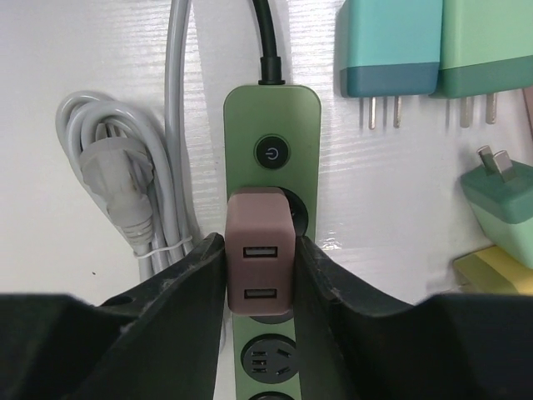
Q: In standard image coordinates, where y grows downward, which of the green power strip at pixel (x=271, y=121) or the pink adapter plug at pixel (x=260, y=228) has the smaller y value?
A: the green power strip
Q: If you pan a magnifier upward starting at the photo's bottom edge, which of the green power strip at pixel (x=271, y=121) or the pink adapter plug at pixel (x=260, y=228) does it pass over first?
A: the pink adapter plug
